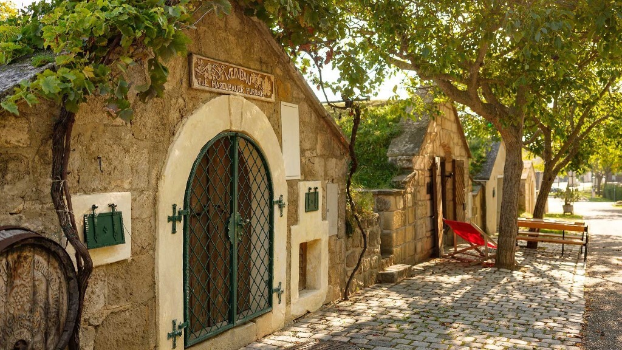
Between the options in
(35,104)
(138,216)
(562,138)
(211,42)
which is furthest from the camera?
(562,138)

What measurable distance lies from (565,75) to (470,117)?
25.4 ft

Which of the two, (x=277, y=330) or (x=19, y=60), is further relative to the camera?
(x=277, y=330)

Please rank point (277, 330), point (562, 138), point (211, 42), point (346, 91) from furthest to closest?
1. point (562, 138)
2. point (346, 91)
3. point (277, 330)
4. point (211, 42)

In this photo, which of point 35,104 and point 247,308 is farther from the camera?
point 247,308

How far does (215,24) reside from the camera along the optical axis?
495cm

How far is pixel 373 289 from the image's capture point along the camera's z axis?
802 cm

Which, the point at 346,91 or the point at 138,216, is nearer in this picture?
the point at 138,216

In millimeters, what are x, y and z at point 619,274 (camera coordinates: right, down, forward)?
(5447, 1751, 9859)

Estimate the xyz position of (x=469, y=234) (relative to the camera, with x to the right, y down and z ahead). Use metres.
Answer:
(2.95, 1.11, 10.44)

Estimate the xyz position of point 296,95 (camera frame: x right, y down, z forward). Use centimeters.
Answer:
(-16, -88, 618)

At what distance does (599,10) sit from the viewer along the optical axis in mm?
6980

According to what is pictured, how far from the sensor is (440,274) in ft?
31.0

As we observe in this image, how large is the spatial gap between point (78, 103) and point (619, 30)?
21.8 ft

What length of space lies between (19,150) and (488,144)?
1597 cm

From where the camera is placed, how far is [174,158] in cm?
446

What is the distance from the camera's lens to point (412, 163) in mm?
10273

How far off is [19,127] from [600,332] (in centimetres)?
585

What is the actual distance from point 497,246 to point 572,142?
18.4 ft

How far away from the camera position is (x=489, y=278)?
29.8 feet

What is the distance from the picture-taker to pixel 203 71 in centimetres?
479

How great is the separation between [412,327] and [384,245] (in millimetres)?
3345

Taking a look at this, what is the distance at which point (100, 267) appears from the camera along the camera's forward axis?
12.6 feet
